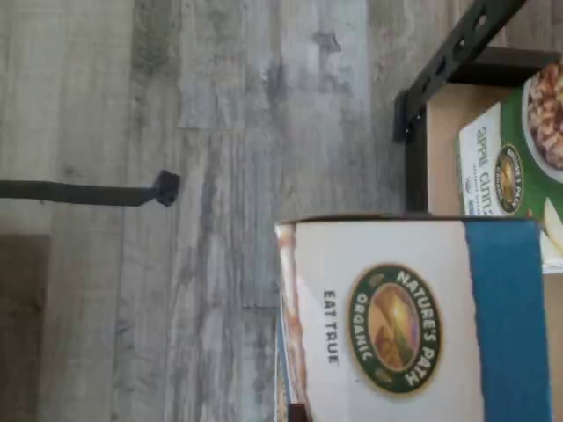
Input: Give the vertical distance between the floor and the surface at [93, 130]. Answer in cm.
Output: 0.0 cm.
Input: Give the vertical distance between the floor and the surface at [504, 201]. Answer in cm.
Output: 15.6 cm.
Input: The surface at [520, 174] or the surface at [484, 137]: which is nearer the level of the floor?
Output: The surface at [484, 137].
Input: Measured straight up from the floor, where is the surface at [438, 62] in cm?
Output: 12.6 cm.
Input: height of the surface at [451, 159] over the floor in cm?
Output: 8.0 cm.
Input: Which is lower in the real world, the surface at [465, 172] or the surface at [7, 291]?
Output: The surface at [7, 291].
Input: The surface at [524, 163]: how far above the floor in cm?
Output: 18.5 cm.
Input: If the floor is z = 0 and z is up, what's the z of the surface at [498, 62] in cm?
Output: 13.0 cm.
